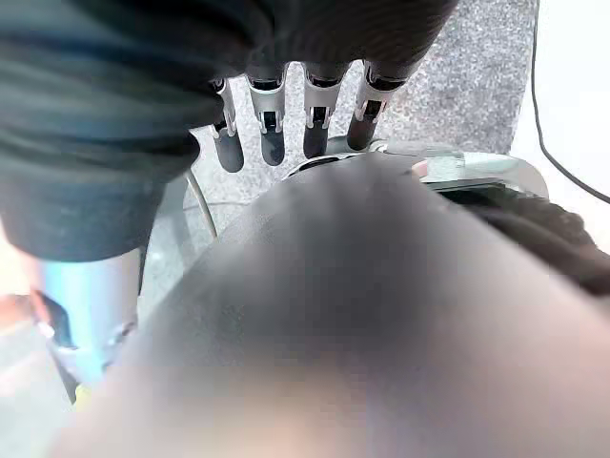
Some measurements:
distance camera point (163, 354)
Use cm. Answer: The depth is 6.6 cm.
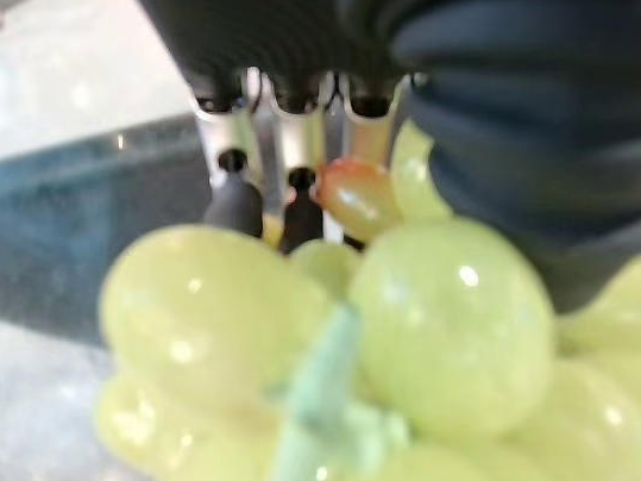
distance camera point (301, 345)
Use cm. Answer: The depth is 6.4 cm.
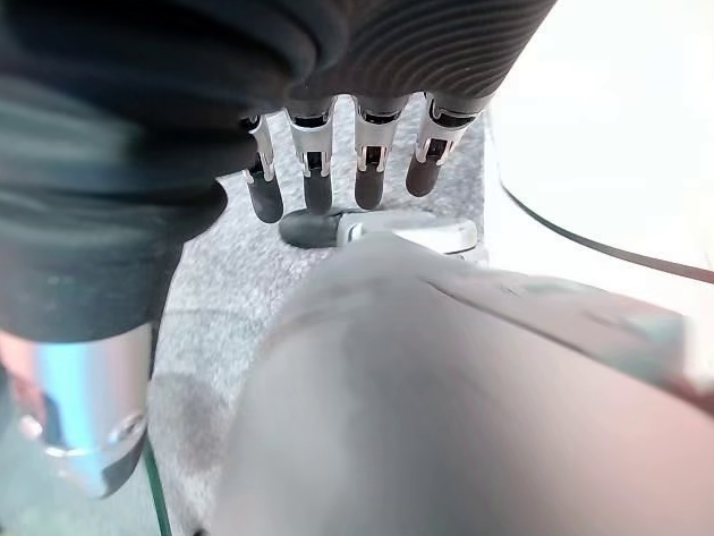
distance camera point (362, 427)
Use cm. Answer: The depth is 10.2 cm.
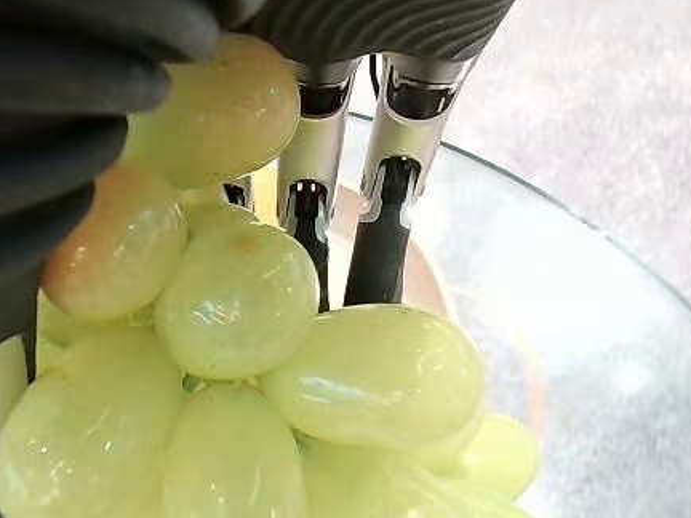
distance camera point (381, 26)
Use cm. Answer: The depth is 10.0 cm.
